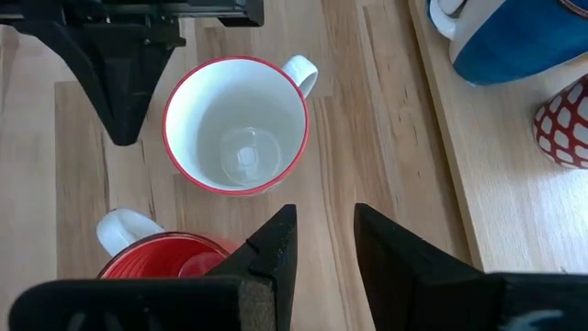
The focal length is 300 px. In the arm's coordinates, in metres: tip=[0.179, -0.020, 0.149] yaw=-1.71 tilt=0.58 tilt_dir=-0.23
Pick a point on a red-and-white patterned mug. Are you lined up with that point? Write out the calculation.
Red-and-white patterned mug: at (560, 122)
Spot straight below the gripper: (300, 226)
Offset right in the image ≈ 0.191 m
Offset up in the image ≈ 0.077 m
Image right, in the arm's axes = (cos(yaw), sin(yaw)) = (cos(-1.71), sin(-1.71)) = (-0.139, -0.990)
Image up, in the arm's axes = (-sin(yaw), cos(yaw)) = (0.990, -0.139)
Move = offset right × image right + offset up × image up = 0.191 × (-0.139, -0.990) + 0.077 × (0.990, -0.139) = (0.050, -0.200) m
New position = tip + move = (0.179, -0.020) + (0.050, -0.200) = (0.229, -0.220) m
Length of the move = √(0.050² + (-0.200)²) = 0.206 m
Lined up (within 0.02 m)? 0.206 ≥ 0.02, so no
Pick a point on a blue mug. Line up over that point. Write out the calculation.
Blue mug: at (515, 37)
Spot straight below the gripper: (300, 226)
Offset right in the image ≈ 0.128 m
Offset up in the image ≈ 0.116 m
Image right, in the arm's axes = (cos(yaw), sin(yaw)) = (cos(-1.71), sin(-1.71)) = (-0.139, -0.990)
Image up, in the arm's axes = (-sin(yaw), cos(yaw)) = (0.990, -0.139)
Move = offset right × image right + offset up × image up = 0.128 × (-0.139, -0.990) + 0.116 × (0.990, -0.139) = (0.097, -0.143) m
New position = tip + move = (0.179, -0.020) + (0.097, -0.143) = (0.276, -0.163) m
Length of the move = √(0.097² + (-0.143)²) = 0.173 m
Lined up before the move (within 0.02 m)? 0.173 ≥ 0.02, so no
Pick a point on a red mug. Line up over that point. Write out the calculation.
Red mug: at (186, 261)
Spot straight below the gripper: (300, 226)
Offset right in the image ≈ -0.095 m
Offset up in the image ≈ -0.029 m
Image right, in the arm's axes = (cos(yaw), sin(yaw)) = (cos(-1.71), sin(-1.71)) = (-0.139, -0.990)
Image up, in the arm's axes = (-sin(yaw), cos(yaw)) = (0.990, -0.139)
Move = offset right × image right + offset up × image up = -0.095 × (-0.139, -0.990) + (-0.029) × (0.990, -0.139) = (-0.016, 0.098) m
New position = tip + move = (0.179, -0.020) + (-0.016, 0.098) = (0.163, 0.078) m
Length of the move = √((-0.016)² + 0.098²) = 0.099 m
Lined up before the move (within 0.02 m)? 0.099 ≥ 0.02, so no
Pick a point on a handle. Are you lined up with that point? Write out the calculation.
Handle: at (125, 225)
Spot straight below the gripper: (300, 226)
Offset right in the image ≈ -0.111 m
Offset up in the image ≈ -0.001 m
Image right, in the arm's axes = (cos(yaw), sin(yaw)) = (cos(-1.71), sin(-1.71)) = (-0.139, -0.990)
Image up, in the arm's axes = (-sin(yaw), cos(yaw)) = (0.990, -0.139)
Move = offset right × image right + offset up × image up = -0.111 × (-0.139, -0.990) + (-0.001) × (0.990, -0.139) = (0.014, 0.110) m
New position = tip + move = (0.179, -0.020) + (0.014, 0.110) = (0.193, 0.090) m
Length of the move = √(0.014² + 0.110²) = 0.111 m
Lined up (within 0.02 m)? 0.111 ≥ 0.02, so no
